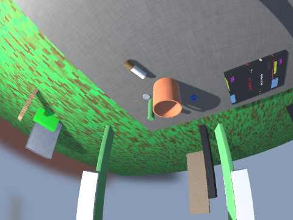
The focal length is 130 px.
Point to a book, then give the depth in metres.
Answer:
[256, 77], 0.307 metres

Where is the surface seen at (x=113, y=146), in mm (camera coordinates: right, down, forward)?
(-670, 730, 2616)

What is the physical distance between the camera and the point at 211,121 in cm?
170.0

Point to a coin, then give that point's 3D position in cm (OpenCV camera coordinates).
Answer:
(146, 96), at (-0.1, -4.2, 43.5)

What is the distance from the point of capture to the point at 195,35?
25.9cm

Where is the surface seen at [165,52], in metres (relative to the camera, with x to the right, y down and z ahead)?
(0.045, -0.139, 0.305)

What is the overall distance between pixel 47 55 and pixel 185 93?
1.326 metres

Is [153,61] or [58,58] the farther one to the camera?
[58,58]

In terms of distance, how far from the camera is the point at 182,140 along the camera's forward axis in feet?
7.318

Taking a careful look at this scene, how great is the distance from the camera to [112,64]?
13.47 inches

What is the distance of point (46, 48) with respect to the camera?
93.1cm

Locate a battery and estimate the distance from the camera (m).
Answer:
[135, 69], 0.332 m

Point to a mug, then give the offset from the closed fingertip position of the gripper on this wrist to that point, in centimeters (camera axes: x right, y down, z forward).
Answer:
(164, 93), offset (2.7, -5.8, 20.4)

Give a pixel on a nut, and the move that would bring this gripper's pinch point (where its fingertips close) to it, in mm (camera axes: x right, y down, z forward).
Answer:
(193, 97), offset (133, -58, 281)

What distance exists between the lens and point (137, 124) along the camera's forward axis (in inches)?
73.02

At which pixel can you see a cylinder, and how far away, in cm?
(150,111), 41.0 cm

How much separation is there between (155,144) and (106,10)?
7.690 feet

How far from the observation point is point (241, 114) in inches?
60.46

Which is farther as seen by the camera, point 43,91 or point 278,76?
point 43,91

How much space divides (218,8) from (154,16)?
5.53 inches

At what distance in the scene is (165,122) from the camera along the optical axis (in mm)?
556

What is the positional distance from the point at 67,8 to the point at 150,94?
0.346 metres

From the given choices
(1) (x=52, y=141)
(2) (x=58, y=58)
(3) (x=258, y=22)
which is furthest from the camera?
(1) (x=52, y=141)
